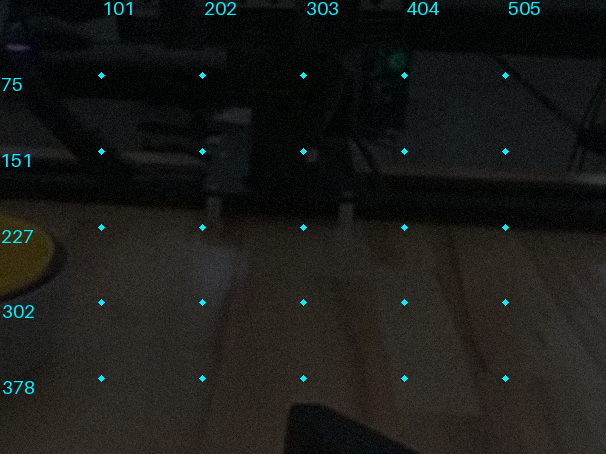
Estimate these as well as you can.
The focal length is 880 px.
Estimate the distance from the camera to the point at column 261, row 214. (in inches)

about 30.0in

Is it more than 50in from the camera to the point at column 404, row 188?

nope

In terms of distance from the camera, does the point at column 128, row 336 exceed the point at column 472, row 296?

nope

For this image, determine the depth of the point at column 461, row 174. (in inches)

about 33.8in

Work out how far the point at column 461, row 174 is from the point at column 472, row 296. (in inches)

about 9.8in

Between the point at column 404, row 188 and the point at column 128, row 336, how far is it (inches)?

about 14.1in

